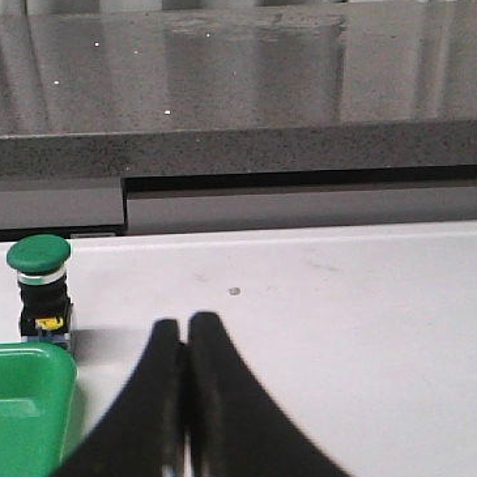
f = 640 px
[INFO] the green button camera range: 38.0 cm
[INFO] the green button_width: 3.7 cm
